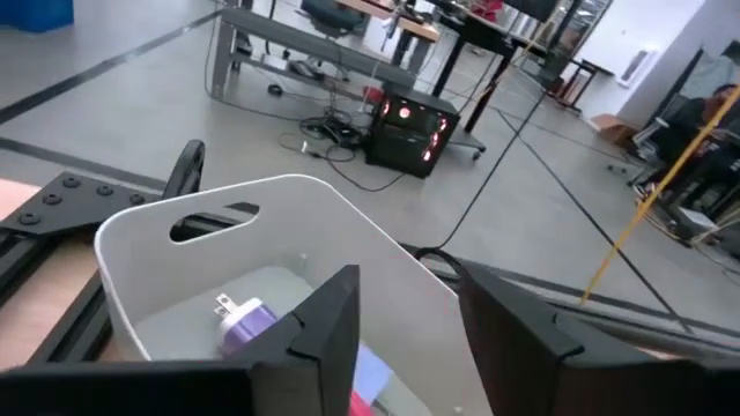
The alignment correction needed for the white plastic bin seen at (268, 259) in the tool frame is 0.087 m left and 0.072 m down.
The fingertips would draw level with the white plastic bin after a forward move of 0.150 m.
